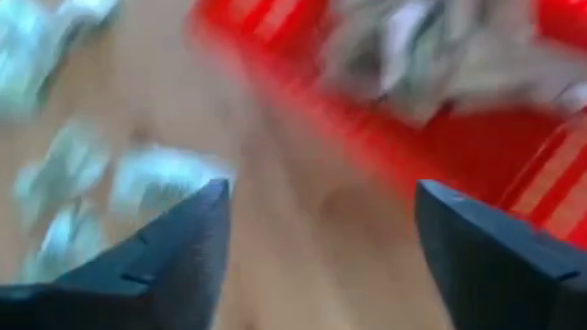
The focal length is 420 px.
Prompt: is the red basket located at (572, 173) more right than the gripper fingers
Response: yes

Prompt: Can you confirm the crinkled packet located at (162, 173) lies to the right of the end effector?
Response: no

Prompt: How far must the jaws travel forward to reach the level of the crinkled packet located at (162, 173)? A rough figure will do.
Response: 4 inches

